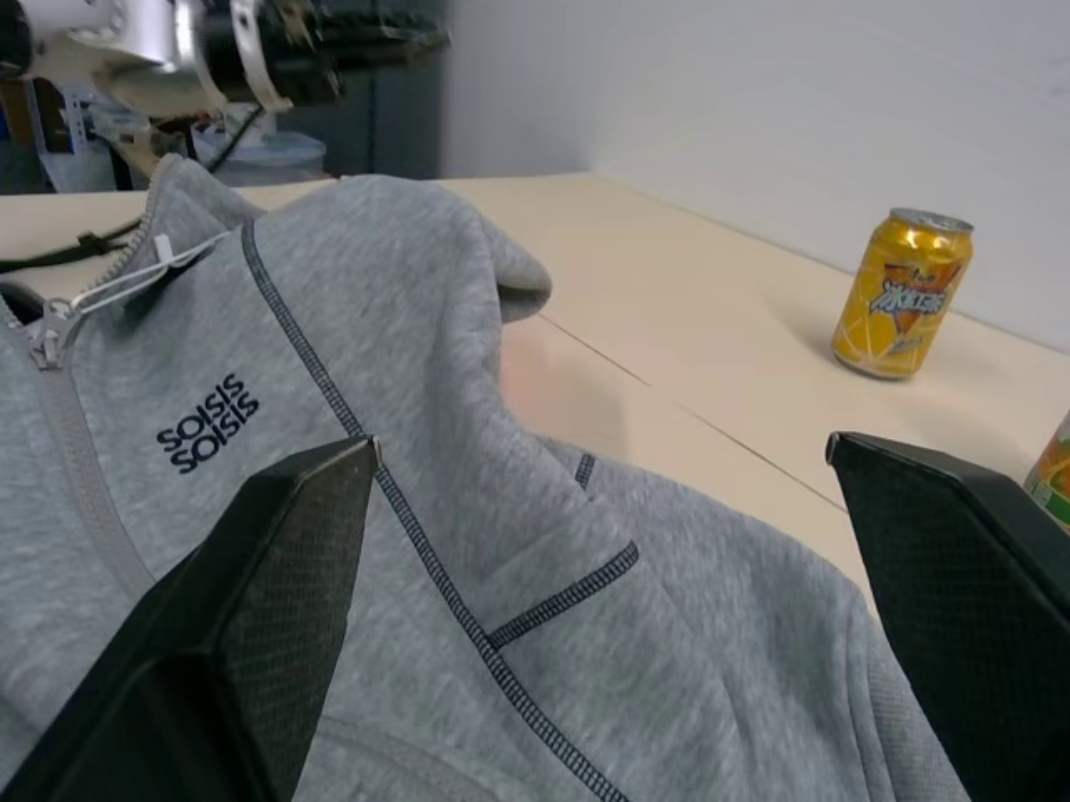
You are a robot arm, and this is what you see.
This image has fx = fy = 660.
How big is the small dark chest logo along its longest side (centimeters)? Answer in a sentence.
It comes to about 3.6 cm.
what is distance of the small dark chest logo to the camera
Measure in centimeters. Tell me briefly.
Approximately 25.4 cm.
